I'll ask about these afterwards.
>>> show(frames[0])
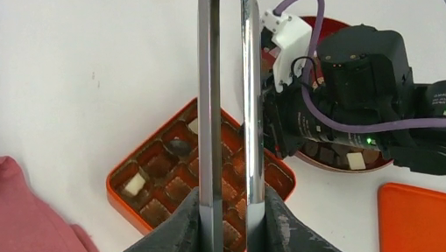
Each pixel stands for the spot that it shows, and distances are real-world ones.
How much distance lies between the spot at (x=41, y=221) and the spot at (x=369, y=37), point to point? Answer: About 389 millimetres apart.
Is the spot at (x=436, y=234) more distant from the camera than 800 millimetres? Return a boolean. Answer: false
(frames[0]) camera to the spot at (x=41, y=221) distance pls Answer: The spot at (x=41, y=221) sits about 425 millimetres away.
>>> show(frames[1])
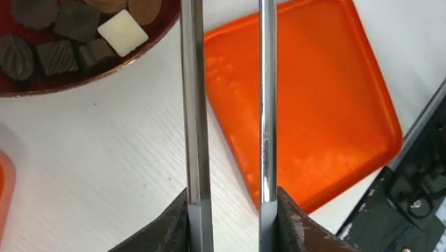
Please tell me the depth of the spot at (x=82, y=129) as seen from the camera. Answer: Close to 293 millimetres.
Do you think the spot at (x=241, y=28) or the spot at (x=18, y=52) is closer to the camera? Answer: That would be the spot at (x=18, y=52).
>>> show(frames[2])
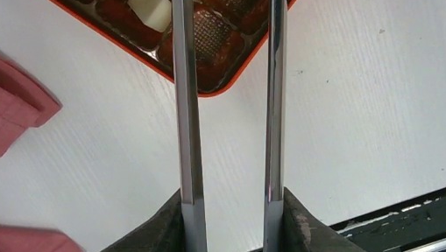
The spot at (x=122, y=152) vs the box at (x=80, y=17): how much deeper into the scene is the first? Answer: My estimate is 93 millimetres.
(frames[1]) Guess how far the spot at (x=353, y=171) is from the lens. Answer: It's 378 millimetres away.
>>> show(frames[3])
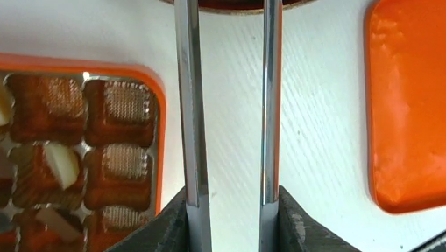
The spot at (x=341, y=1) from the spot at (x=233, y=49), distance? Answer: Around 90 millimetres.
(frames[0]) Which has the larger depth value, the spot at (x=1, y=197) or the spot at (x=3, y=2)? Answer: The spot at (x=3, y=2), I'd say.
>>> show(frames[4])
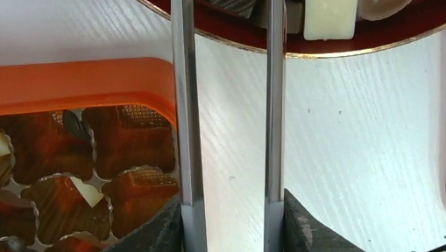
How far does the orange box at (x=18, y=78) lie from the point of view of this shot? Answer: Somewhere near 203 millimetres.
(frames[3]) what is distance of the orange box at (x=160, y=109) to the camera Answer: The camera is 230 millimetres from the orange box at (x=160, y=109).
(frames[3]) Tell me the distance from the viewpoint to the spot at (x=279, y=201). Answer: Estimated at 118 millimetres.
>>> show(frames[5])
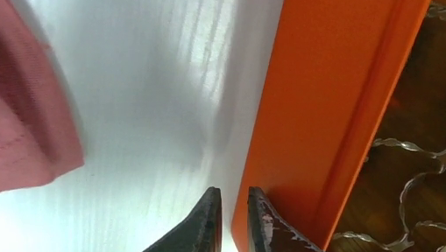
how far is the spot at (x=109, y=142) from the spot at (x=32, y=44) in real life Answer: They're about 43 millimetres apart.
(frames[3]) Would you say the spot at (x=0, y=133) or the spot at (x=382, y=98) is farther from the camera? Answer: The farther one is the spot at (x=382, y=98).
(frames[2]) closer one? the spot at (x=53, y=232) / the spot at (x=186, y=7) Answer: Should be the spot at (x=186, y=7).
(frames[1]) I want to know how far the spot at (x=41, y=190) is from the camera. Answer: Its depth is about 279 millimetres.
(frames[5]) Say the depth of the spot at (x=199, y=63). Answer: Maybe 136 millimetres.
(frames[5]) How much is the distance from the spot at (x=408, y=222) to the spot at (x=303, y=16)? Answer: approx 125 millimetres
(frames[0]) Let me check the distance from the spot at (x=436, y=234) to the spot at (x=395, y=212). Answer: About 78 millimetres.
